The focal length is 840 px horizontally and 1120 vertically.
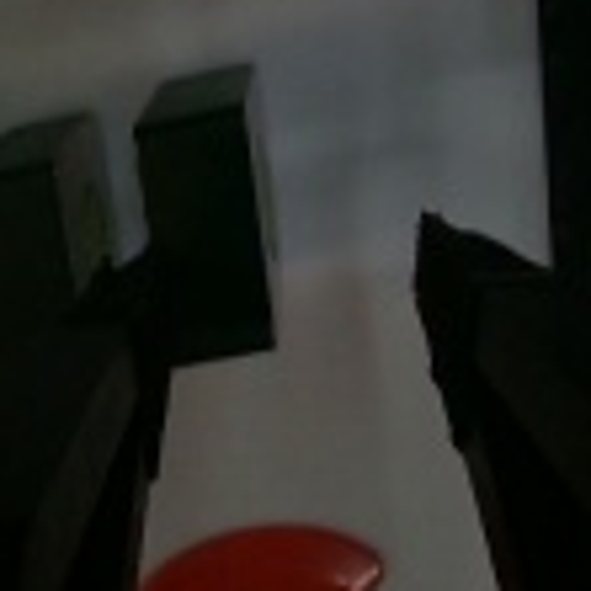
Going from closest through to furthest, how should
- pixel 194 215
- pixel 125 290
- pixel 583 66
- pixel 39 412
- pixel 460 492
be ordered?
1. pixel 39 412
2. pixel 125 290
3. pixel 194 215
4. pixel 583 66
5. pixel 460 492

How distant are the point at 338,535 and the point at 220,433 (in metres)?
0.034

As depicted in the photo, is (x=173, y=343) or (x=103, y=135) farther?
(x=103, y=135)

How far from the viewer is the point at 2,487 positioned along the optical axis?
0.079 m

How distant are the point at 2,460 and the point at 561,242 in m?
0.135

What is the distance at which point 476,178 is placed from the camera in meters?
0.179

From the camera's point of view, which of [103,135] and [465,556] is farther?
[465,556]

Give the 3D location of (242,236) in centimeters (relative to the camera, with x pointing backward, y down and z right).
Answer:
(-14.3, -0.8, -0.9)

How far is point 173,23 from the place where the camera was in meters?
0.168

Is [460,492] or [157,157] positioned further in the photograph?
[460,492]

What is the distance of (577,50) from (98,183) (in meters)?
0.101

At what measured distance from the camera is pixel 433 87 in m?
0.174

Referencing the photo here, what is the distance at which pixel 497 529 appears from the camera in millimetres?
119

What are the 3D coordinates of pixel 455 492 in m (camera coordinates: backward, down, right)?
(-0.201, 0.034, 0.037)

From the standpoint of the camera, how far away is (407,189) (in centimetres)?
18.0

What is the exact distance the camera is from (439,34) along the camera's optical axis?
0.170 m

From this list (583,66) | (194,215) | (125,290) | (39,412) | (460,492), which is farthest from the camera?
(460,492)

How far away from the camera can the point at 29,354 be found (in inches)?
4.05

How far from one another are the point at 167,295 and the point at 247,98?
0.029 meters

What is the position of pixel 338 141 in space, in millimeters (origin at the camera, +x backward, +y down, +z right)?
(-176, -25, 9)

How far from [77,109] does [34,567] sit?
0.361ft

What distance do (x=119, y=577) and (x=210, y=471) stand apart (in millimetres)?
85

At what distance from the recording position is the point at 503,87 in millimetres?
174
